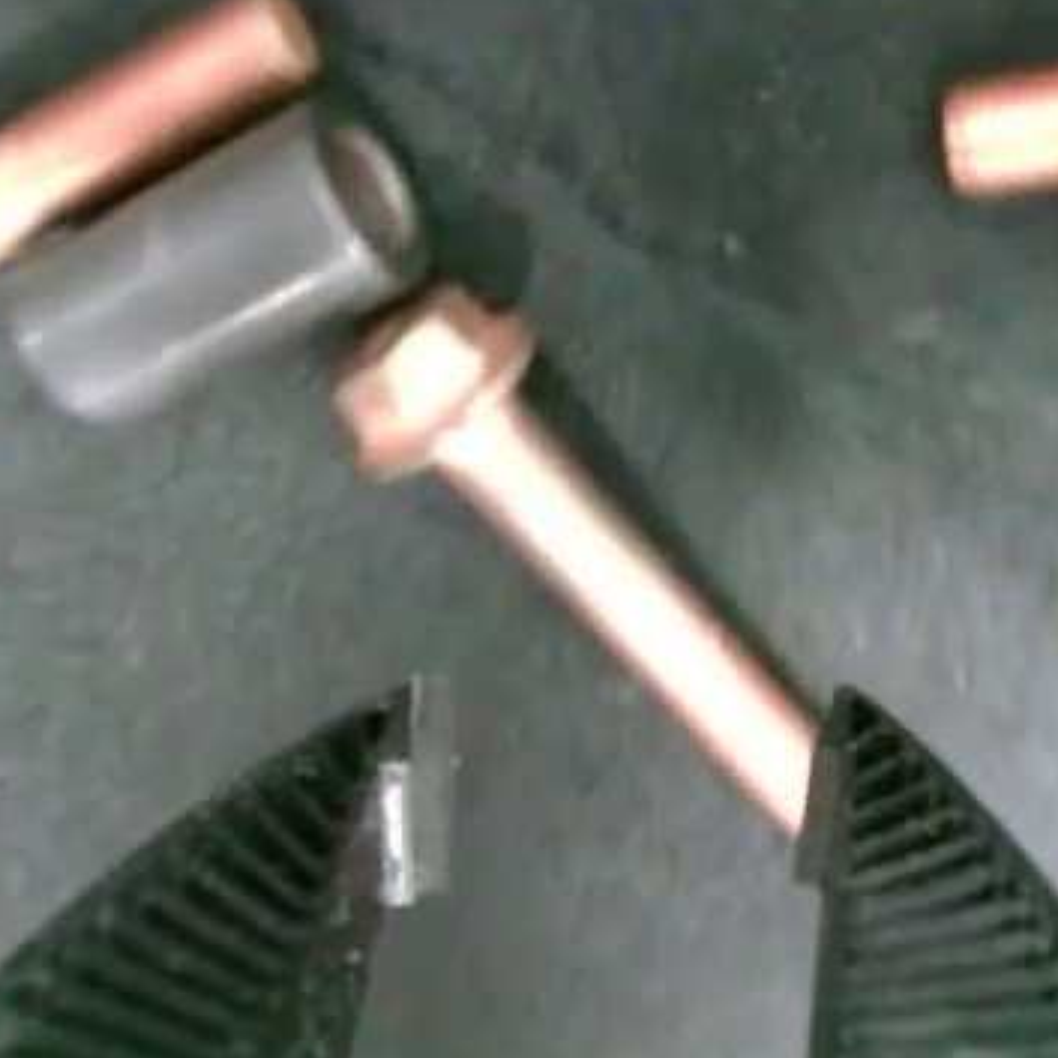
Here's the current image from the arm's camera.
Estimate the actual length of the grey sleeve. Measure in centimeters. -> 3.9
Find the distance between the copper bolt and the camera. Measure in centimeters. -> 13.1
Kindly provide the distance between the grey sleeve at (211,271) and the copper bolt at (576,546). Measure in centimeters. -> 4.2
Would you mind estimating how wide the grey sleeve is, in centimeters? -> 1.7
